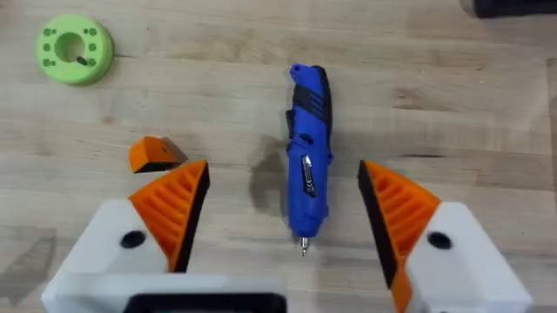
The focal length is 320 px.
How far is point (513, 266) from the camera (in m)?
0.40
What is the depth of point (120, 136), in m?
0.41
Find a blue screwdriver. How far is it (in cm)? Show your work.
Pixel: (310, 114)
Edges: (308, 66), (308, 247)
Size in the image = 247 - 66 = 181 px
True size ≈ 22.5 cm
Depth = focal length · true size / size in the image = 320 · 22.5 / 181 = 39.8 cm
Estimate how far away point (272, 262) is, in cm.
40.7
